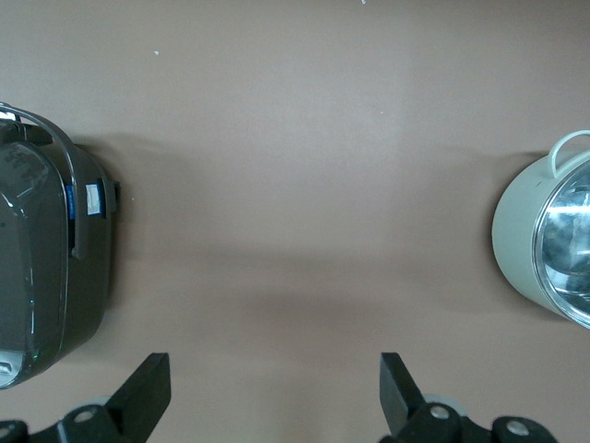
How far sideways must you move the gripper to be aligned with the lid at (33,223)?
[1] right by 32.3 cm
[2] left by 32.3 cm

2

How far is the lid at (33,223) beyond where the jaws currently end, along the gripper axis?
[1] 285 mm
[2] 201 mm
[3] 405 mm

1

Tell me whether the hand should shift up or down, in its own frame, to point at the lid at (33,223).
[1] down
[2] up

2

